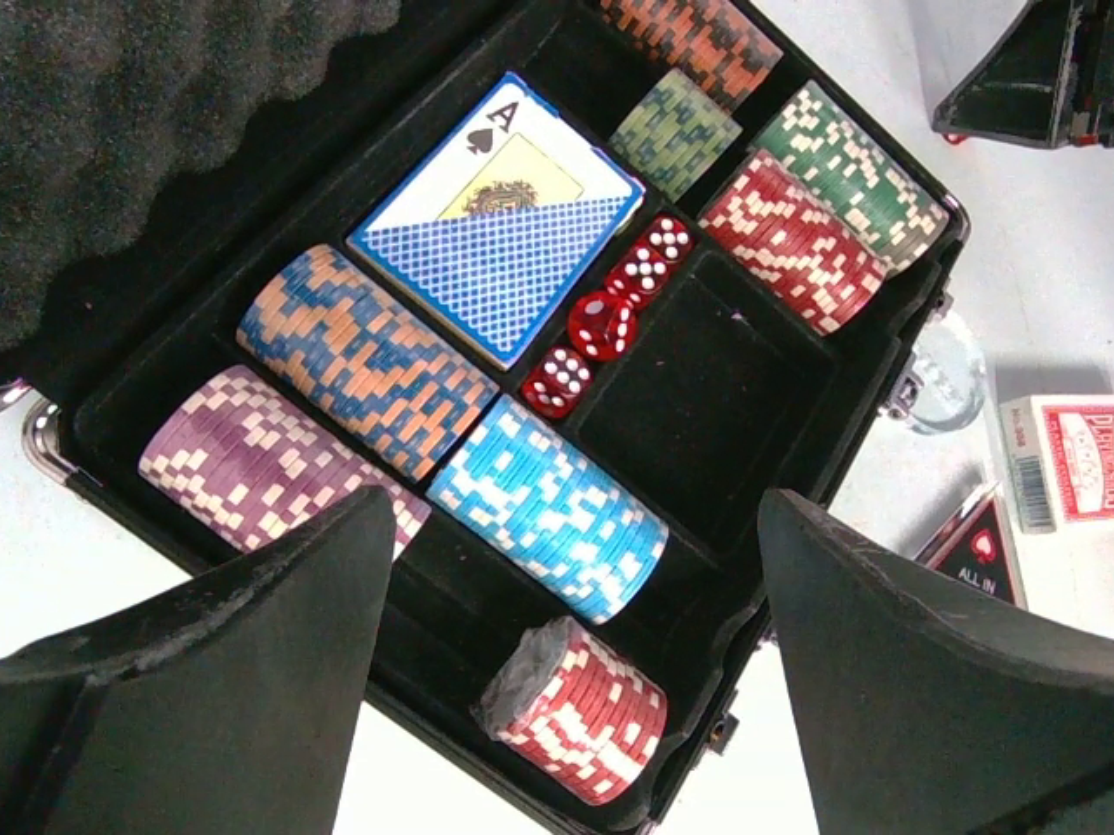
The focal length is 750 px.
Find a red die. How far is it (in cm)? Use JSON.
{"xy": [604, 313], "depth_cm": 25.9}
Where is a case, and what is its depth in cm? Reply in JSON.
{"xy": [731, 409], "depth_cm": 29.4}
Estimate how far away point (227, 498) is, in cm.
19.0
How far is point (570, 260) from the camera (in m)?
0.259
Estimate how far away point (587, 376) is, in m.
0.254
